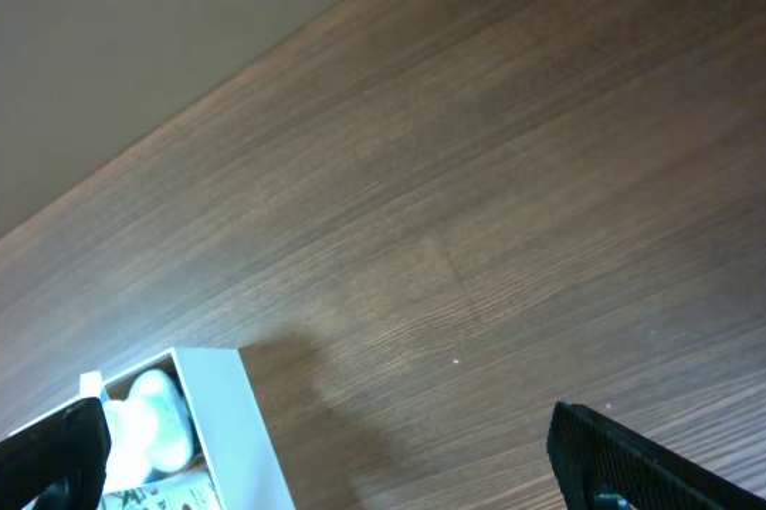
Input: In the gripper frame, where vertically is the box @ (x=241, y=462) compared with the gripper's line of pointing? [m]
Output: Down by 0.238 m
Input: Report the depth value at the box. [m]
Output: Around 0.372 m
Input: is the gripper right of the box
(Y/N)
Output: Y
